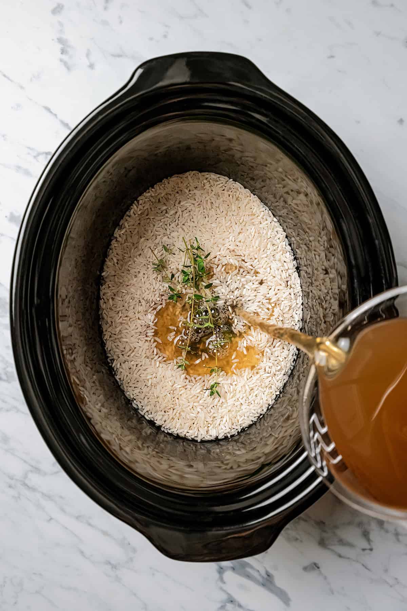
- Give me the depth of the slow cooker @ (69, 280). Measure in centimeters. Format: JSON
- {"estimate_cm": 53.5}
- How far does the camera sit from the fresh thyme sprig @ (196, 303) in centimeters? Format: JSON
- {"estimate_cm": 58.0}
- Checking: how far is the spot at pixel (33, 37) from my camera right now in centimeters? Format: JSON
- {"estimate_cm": 58.1}
- How far from the camera would you say the slow cooker handle @ (196, 72) is in centimeters? Format: JSON
- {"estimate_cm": 47.9}
